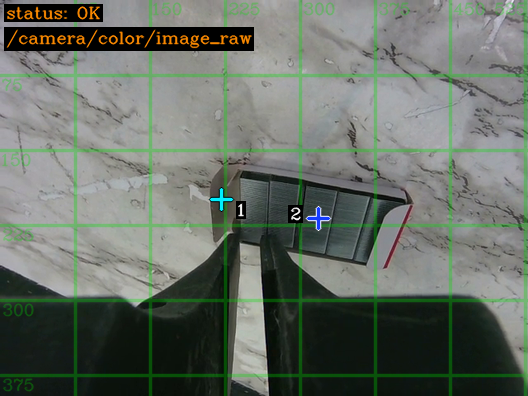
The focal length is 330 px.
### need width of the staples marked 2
1.2 centimetres.

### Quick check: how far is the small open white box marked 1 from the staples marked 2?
4.4 centimetres.

